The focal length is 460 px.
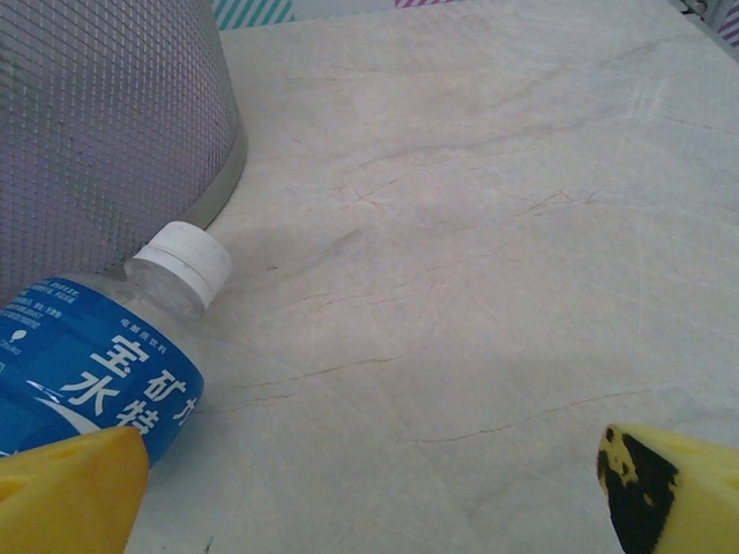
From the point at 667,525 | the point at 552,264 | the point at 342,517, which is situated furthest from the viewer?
the point at 552,264

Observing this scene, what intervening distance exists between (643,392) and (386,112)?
0.20 metres

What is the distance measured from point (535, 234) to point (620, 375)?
0.07m

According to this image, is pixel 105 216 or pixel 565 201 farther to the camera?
pixel 565 201

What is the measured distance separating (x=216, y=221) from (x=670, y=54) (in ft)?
0.99

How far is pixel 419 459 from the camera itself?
0.15 meters

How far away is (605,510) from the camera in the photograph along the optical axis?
137 mm

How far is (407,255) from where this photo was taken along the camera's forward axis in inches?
8.07

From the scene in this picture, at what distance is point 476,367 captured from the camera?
0.17m

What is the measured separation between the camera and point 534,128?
25.4cm

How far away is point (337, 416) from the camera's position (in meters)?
0.16

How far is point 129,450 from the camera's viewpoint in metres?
0.09

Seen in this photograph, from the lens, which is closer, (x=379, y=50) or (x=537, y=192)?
(x=537, y=192)

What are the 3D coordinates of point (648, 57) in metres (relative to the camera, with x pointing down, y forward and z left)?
(-0.143, 0.289, -0.183)

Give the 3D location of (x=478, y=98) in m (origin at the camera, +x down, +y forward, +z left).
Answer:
(-0.110, 0.276, -0.070)

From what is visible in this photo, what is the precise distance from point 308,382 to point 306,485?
3.7 centimetres

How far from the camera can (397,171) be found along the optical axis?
241 mm
